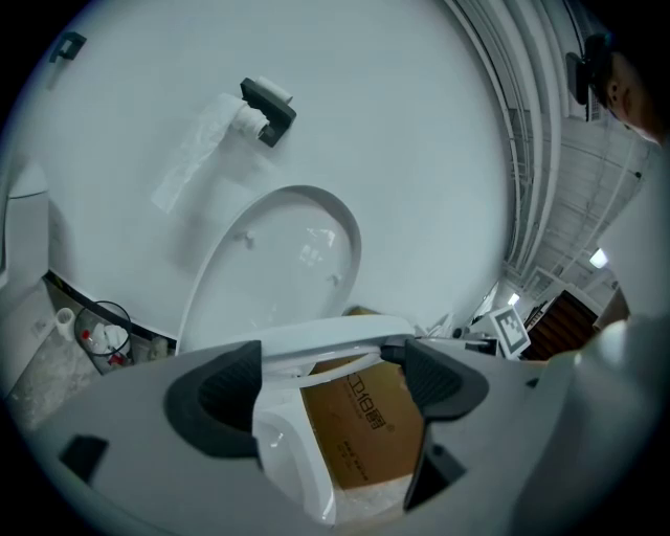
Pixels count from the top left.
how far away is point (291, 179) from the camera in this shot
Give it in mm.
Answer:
452 mm.
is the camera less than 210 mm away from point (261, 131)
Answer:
Nope.
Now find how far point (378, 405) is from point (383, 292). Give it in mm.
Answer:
593 mm.
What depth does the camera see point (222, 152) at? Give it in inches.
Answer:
13.1 in.
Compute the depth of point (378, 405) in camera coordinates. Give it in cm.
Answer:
52.2 cm.
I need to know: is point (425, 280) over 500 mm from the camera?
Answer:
Yep.
